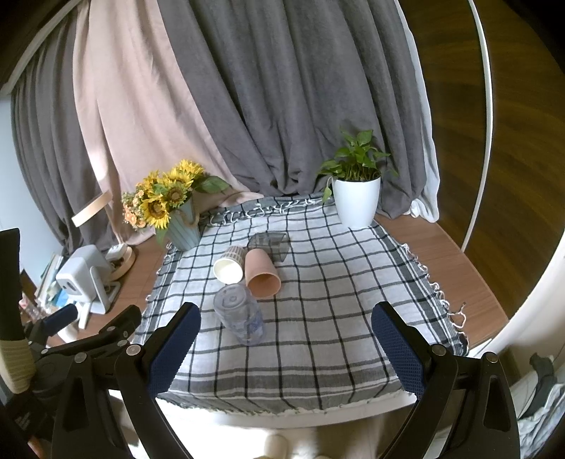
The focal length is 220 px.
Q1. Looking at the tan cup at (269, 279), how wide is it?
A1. 66 millimeters

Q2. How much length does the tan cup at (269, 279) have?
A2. 117 millimeters

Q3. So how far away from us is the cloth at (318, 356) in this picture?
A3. 342 millimeters

